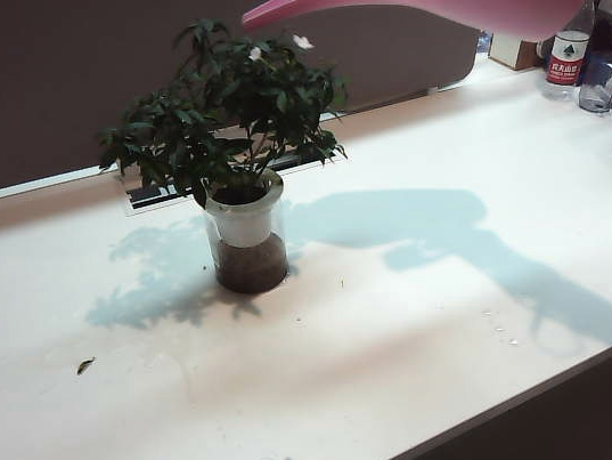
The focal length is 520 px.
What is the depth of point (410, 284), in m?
0.709
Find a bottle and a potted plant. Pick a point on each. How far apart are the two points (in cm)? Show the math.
Bottle: pixel (571, 40), depth ≈ 106.3 cm
Potted plant: pixel (242, 105), depth ≈ 51.1 cm
Difference across the image ≈ 66.2 cm
Depth difference = 106.3 - 51.1 = 55.2 cm
Straight-line distance = √(difference across the image² + depth difference²) = √(66.2² + 55.2²) = 86.2 cm
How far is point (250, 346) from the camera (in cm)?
63.1
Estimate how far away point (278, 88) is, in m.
0.484
